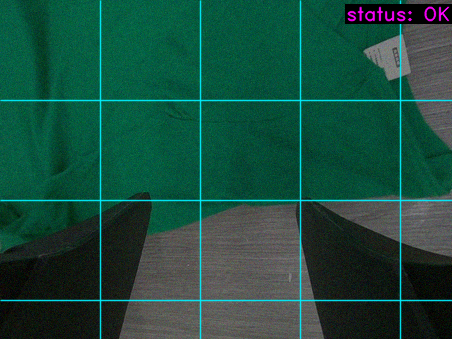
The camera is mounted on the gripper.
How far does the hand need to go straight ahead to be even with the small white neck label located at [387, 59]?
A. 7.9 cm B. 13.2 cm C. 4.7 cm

B

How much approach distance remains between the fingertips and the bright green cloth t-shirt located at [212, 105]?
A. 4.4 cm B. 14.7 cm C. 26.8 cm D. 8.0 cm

B

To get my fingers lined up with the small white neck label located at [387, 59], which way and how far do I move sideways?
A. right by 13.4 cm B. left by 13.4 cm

A

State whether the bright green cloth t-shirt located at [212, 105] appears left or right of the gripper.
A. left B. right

A

